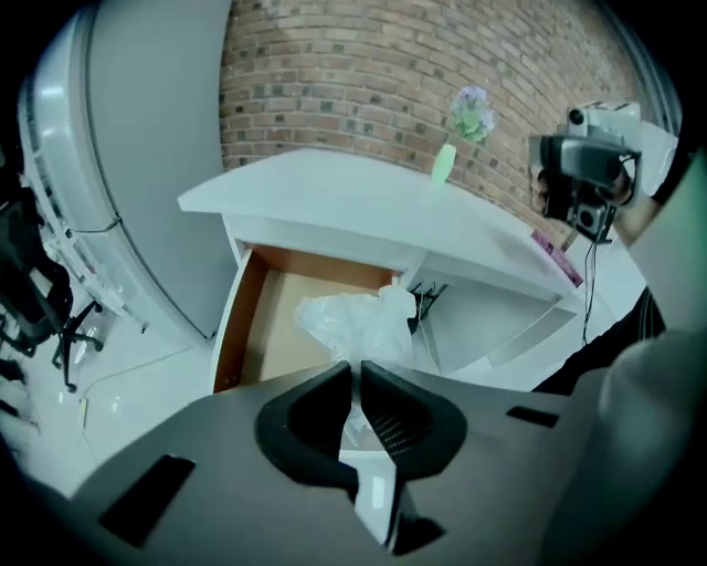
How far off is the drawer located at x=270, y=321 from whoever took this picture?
roughly 383 mm
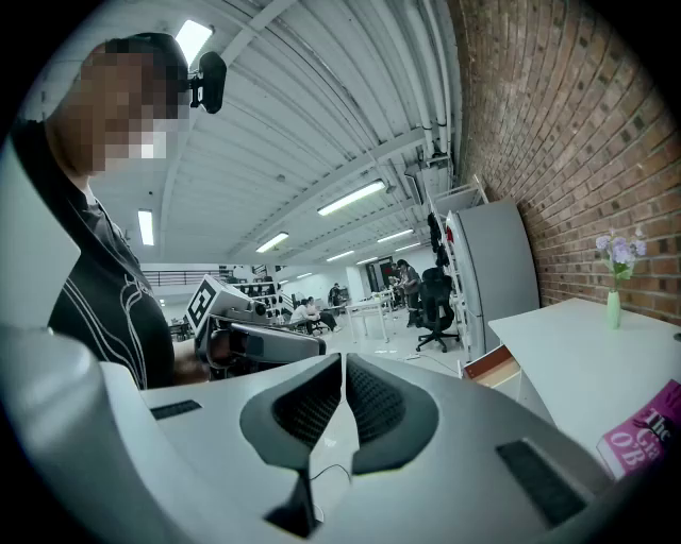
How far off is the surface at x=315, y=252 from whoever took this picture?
roughly 5115 mm
